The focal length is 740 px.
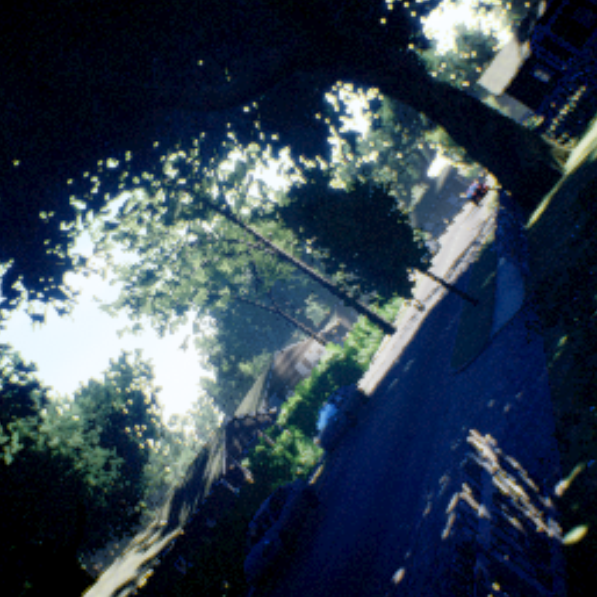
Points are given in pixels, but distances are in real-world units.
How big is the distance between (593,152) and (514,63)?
39522mm

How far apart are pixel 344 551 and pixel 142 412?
42982 mm

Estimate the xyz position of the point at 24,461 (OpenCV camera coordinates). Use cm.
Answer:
(-1940, 1152, 5073)

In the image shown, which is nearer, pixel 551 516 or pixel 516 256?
pixel 551 516

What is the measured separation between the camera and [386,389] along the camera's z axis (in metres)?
33.5

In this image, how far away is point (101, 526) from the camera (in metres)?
61.2

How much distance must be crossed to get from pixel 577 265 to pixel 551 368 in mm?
4004

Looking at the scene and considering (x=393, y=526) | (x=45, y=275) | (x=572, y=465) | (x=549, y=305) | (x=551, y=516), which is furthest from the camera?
(x=45, y=275)

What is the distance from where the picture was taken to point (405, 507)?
15201 mm

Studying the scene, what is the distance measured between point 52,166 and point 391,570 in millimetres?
23714

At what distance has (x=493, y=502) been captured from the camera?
25.1 ft

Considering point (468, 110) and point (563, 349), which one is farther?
point (468, 110)

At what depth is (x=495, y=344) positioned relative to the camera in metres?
18.1

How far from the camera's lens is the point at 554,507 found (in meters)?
8.30

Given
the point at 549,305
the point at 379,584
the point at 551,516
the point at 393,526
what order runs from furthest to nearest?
the point at 549,305
the point at 393,526
the point at 379,584
the point at 551,516

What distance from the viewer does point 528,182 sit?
3159 cm

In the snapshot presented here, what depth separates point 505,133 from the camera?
3121cm

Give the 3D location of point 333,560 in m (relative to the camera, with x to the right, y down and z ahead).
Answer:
(0.77, 6.31, 17.95)

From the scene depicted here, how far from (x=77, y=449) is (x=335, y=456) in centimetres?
2569

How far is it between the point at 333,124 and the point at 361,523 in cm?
2441

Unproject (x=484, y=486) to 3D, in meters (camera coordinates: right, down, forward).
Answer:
(1.84, 1.91, 7.70)

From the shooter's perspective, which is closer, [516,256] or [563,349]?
[563,349]

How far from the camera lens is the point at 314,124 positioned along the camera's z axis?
37069 millimetres
